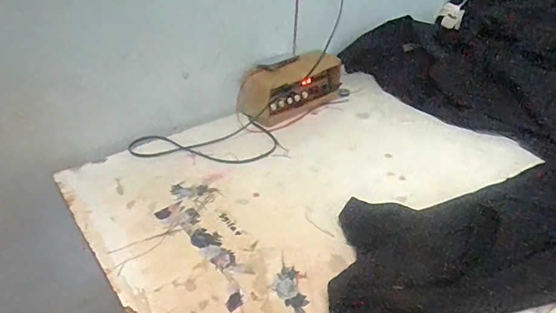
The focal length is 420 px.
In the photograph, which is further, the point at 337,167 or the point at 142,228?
the point at 337,167

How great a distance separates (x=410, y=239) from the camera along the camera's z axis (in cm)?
44.7

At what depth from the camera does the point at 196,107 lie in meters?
0.757

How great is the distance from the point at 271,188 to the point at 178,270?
177 mm

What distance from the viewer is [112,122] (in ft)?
2.067

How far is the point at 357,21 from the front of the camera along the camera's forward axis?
83.0 centimetres

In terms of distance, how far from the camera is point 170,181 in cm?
59.7

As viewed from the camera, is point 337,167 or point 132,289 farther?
point 337,167

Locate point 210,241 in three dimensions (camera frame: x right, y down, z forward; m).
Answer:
(-0.081, 0.101, 0.502)

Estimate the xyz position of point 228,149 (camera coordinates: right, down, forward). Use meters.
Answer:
(-0.078, -0.011, 0.659)

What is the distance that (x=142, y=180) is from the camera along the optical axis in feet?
1.965

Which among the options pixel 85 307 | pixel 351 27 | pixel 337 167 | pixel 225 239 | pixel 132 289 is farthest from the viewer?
pixel 351 27

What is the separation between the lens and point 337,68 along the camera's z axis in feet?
2.597

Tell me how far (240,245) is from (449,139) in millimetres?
394

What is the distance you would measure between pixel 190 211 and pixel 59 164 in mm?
226

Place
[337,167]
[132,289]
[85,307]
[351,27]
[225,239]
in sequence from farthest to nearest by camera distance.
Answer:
[351,27], [85,307], [337,167], [225,239], [132,289]

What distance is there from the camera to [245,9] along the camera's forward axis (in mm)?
725

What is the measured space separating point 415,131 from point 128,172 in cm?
46.3

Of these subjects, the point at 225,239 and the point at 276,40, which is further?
the point at 276,40

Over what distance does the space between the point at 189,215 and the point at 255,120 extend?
228 millimetres

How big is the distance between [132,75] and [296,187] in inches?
10.72

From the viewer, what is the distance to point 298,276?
45.8cm

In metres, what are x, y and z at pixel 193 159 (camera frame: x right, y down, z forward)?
(-0.130, 0.005, 0.642)
